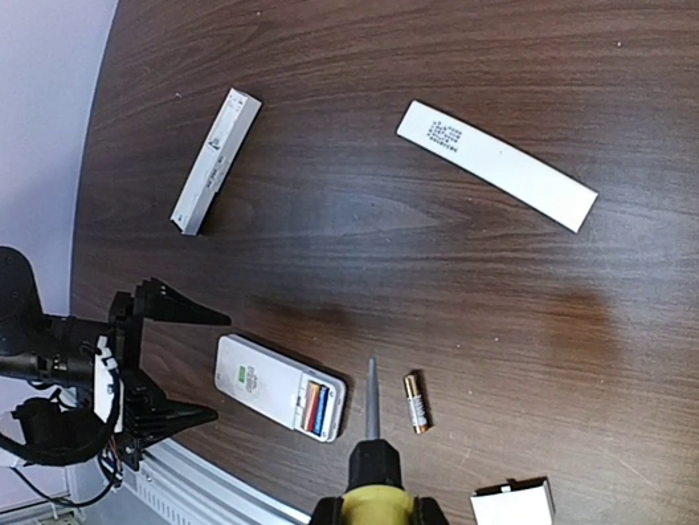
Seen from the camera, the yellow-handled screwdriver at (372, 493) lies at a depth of 87 mm.
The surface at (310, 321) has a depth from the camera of 371 mm.
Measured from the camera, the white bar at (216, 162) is 416 mm away.
